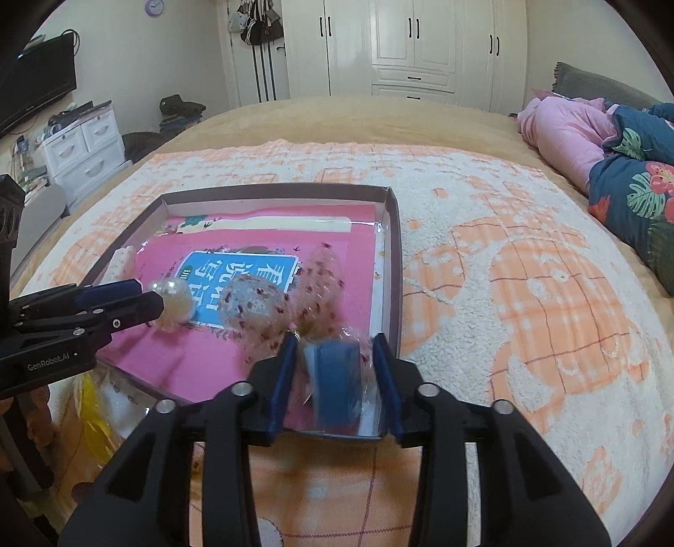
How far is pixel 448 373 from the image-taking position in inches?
5.69

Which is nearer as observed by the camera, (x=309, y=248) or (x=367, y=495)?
(x=367, y=495)

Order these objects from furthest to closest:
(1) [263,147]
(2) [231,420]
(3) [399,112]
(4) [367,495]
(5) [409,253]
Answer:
(3) [399,112]
(1) [263,147]
(5) [409,253]
(4) [367,495]
(2) [231,420]

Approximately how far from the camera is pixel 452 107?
41.27 inches

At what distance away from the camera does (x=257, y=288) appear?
153mm

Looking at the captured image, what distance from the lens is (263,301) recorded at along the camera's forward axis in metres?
0.152

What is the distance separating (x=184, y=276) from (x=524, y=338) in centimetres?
29.7

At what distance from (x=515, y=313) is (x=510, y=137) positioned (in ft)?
2.896

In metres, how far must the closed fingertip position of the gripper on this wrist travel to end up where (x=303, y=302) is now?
0.041

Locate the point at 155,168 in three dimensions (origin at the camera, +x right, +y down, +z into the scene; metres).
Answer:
(-0.453, -0.274, 0.498)

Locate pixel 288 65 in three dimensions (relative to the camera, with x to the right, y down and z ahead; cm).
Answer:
(-43.3, -200.2, 181.4)

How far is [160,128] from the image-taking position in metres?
1.575

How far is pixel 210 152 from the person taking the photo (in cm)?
50.6

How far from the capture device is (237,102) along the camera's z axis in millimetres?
2546

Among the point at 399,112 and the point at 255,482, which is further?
the point at 399,112

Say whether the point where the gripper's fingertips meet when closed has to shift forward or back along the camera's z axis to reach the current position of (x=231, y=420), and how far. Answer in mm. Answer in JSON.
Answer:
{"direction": "back", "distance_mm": 69}

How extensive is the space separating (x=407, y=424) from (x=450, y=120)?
997 mm

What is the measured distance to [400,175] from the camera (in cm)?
33.7

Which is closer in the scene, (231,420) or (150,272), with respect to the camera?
(231,420)

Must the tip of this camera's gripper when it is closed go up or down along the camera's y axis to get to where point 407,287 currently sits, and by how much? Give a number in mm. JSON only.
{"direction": "up", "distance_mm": 28}

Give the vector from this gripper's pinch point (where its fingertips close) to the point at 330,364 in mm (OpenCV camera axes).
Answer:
(-3, 4, -16)

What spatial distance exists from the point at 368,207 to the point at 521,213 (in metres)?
0.214

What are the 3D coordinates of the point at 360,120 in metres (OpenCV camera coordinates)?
(0.076, -0.451, 0.650)

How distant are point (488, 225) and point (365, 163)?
0.212 m

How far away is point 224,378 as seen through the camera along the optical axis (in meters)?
0.152

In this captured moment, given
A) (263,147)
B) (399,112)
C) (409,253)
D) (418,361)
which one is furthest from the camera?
(399,112)

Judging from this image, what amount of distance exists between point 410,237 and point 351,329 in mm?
120
